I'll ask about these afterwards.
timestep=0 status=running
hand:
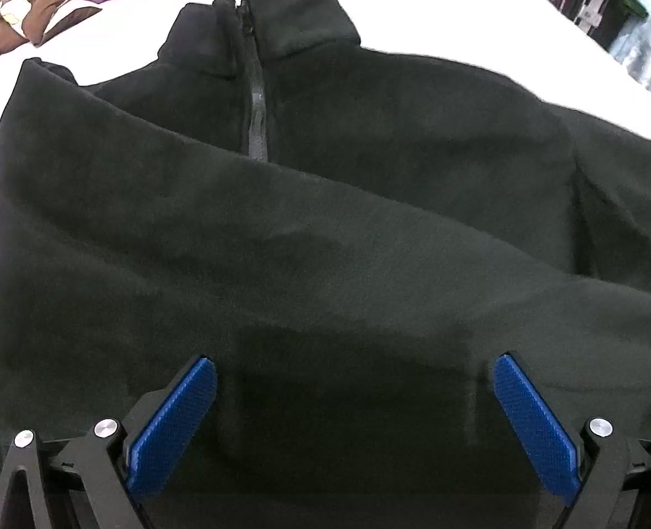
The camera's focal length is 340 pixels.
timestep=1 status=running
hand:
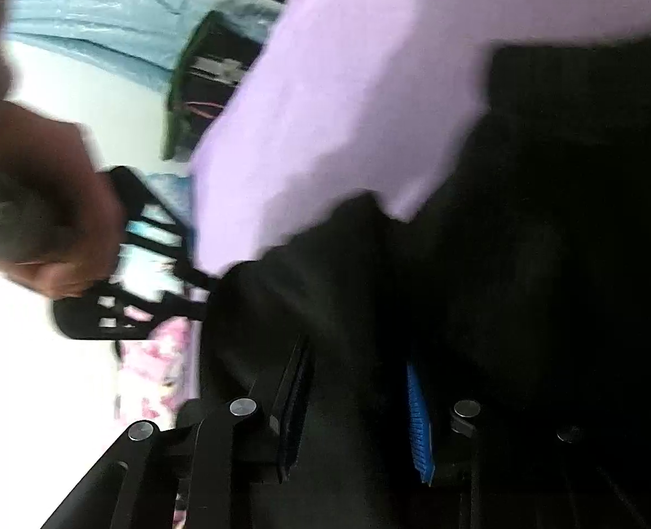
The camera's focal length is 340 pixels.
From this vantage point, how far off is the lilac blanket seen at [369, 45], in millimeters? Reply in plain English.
It's about 221 millimeters away.
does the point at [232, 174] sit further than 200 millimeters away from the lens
yes
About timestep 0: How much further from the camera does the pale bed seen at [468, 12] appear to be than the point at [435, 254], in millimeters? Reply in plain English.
Looks like 252 millimeters.
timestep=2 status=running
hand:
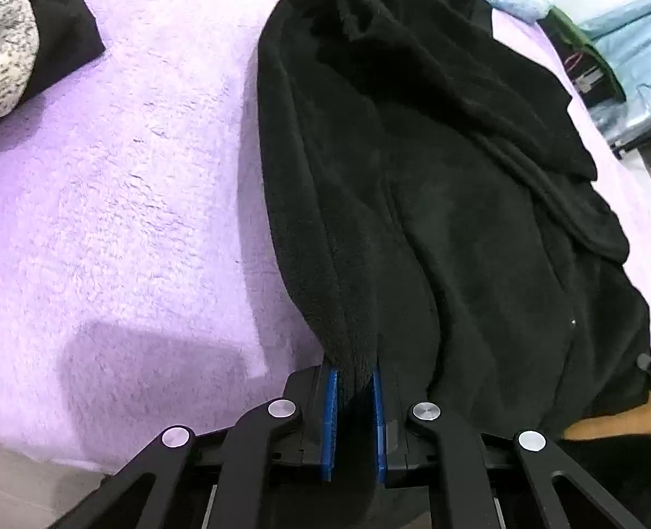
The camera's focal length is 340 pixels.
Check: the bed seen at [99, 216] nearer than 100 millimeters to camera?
no
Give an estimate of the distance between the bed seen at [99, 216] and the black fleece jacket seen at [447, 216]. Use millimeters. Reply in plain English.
I'd say 209 millimeters.
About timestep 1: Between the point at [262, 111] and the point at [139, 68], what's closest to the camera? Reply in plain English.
The point at [262, 111] is closest.
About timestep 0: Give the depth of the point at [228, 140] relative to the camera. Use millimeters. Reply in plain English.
Its depth is about 235 millimeters.
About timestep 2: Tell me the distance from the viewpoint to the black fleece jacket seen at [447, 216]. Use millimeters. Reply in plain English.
Estimated at 220 millimeters.
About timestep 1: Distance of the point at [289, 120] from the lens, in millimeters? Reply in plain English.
Somewhere near 338 millimeters.
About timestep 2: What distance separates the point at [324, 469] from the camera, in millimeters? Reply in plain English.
The depth is 64 millimeters.
